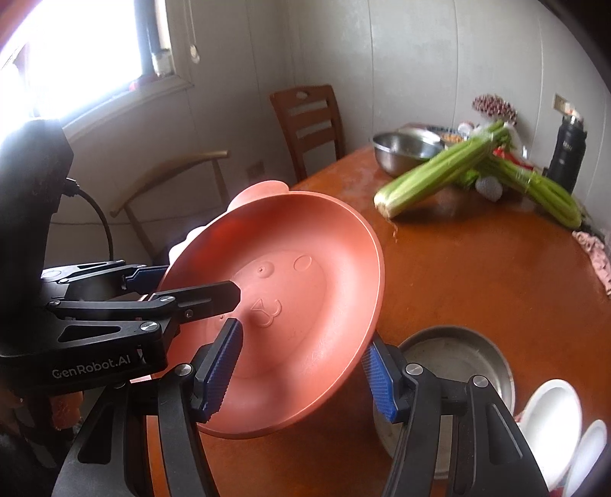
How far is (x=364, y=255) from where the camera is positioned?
123 mm

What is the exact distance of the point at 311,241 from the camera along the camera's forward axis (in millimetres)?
152

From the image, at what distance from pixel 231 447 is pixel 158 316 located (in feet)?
0.462

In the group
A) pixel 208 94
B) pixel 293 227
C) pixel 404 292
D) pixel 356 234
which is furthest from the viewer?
pixel 208 94

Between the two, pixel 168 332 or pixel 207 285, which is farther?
pixel 207 285

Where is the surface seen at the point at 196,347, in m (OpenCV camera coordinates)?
(-0.068, 0.056, 0.136)

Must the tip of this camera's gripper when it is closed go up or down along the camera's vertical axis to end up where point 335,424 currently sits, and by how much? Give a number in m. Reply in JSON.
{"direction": "down", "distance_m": 0.094}

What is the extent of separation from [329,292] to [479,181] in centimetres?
45.3

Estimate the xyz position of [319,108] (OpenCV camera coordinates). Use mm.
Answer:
(90, -741, 968)

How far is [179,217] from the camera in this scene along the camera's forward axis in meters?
0.888

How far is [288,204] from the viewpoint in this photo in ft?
0.505

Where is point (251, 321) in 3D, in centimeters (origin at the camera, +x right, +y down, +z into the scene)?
(-3.0, 3.6, 13.9)

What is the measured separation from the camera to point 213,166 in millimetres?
810

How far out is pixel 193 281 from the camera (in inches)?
6.27

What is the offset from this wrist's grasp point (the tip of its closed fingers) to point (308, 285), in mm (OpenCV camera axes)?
(3, -22, 12)

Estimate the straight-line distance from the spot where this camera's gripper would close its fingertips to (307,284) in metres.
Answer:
0.026

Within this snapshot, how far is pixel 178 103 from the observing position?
2.188 ft

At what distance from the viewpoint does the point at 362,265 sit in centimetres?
12.3

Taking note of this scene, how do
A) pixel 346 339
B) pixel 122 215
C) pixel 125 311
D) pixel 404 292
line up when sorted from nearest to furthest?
pixel 125 311 → pixel 346 339 → pixel 404 292 → pixel 122 215

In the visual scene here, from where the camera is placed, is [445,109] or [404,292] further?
[445,109]

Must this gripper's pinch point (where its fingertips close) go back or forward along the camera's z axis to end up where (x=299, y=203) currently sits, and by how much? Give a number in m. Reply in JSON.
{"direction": "forward", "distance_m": 0.021}

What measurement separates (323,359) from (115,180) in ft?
2.972

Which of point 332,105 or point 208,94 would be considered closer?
point 208,94

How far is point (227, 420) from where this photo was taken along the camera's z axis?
0.090m

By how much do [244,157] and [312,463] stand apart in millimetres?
1187

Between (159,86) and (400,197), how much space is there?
2.966 feet

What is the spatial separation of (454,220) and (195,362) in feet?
1.280
